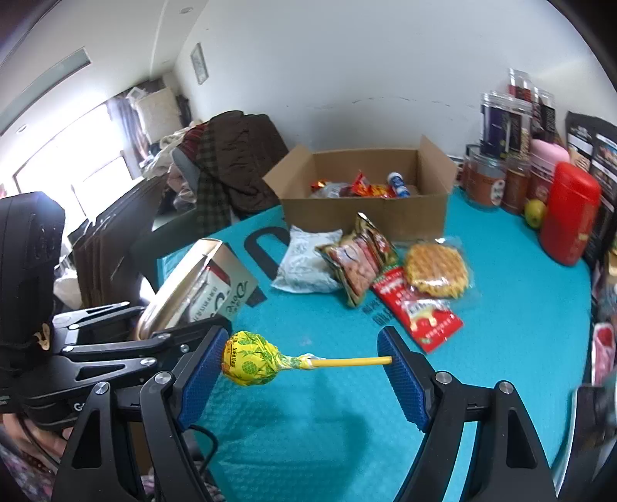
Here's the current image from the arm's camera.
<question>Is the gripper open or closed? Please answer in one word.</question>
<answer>Open</answer>
<question>Is the surface at x=456, y=156 nearer to the camera than the surface at x=264, y=280, or the other way round?</question>
<answer>Should be the surface at x=264, y=280.</answer>
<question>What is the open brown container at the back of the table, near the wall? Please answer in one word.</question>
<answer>Box</answer>
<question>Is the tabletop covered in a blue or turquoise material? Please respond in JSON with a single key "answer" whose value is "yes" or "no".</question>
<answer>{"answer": "yes"}</answer>
<question>Estimate the camera's range to the yellow lollipop near x=251, y=359.</question>
<answer>4 inches.</answer>
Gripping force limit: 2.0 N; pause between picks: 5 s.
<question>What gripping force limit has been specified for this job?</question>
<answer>The specified gripping force limit is 2.0 N.</answer>
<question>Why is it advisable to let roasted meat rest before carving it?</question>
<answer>Resting allows the juices to redistribute, so that the meat remains moist when it is carved.</answer>
